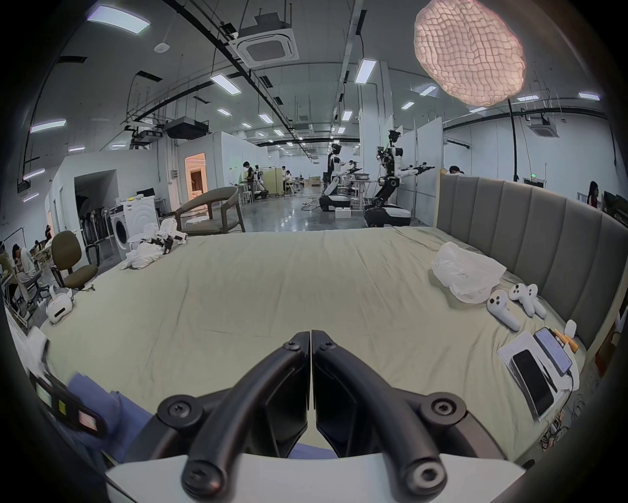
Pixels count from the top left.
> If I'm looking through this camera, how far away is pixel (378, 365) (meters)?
0.274 meters
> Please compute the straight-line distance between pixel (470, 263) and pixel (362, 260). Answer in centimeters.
38.2 centimeters
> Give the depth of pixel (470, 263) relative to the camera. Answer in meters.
0.447 meters
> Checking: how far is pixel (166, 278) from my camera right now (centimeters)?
56.1 centimeters
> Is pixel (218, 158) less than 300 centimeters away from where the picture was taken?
nope
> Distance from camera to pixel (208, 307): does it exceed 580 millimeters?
nope
